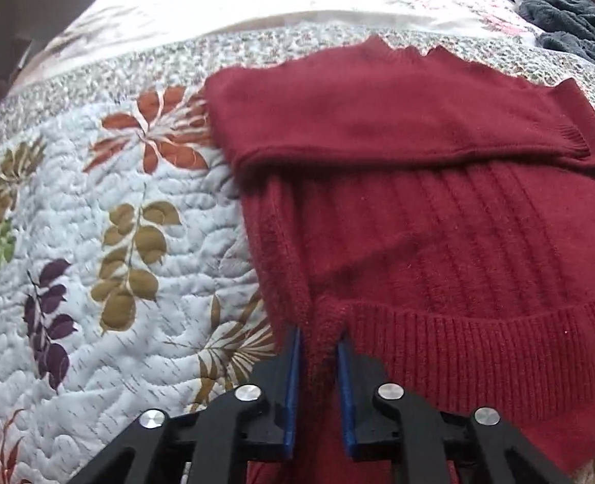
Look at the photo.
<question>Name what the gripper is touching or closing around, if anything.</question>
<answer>red knitted fabric</answer>
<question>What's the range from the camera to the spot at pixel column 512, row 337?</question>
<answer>approx. 152 millimetres</answer>
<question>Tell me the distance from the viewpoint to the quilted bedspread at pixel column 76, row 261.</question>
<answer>approx. 172 millimetres</answer>
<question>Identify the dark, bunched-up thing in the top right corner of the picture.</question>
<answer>It is a piece of dark grey fabric.</answer>
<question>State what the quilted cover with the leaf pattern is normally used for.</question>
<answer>It is normally used to cover a bed and keep people warm.</answer>
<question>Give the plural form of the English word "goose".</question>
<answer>geese</answer>
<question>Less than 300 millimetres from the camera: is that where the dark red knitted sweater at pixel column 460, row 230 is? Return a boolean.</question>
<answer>true</answer>
